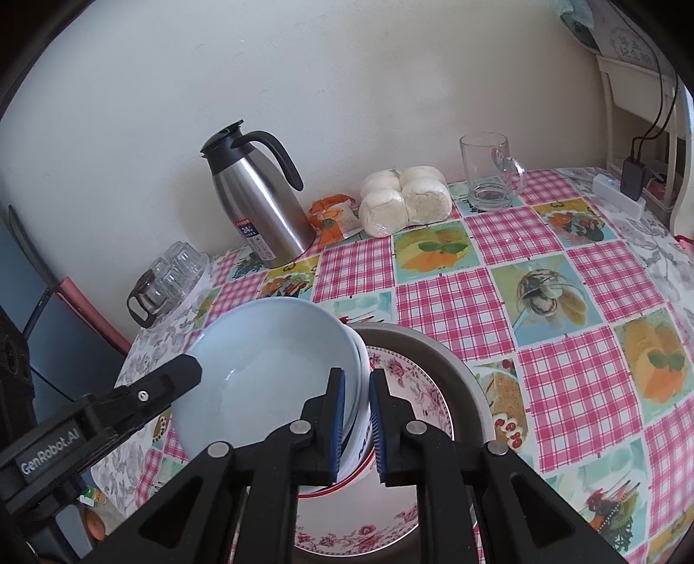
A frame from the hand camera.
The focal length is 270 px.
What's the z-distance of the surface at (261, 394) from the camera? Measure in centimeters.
15.1 cm from the camera.

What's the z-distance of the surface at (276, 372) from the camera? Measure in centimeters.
15.6 cm from the camera.

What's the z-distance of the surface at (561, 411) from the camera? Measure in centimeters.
17.0 cm from the camera.

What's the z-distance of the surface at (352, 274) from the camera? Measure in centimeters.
39.0 cm from the camera.

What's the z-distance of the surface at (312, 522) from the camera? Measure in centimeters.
15.7 cm from the camera.

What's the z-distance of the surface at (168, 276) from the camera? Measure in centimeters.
52.3 cm from the camera.

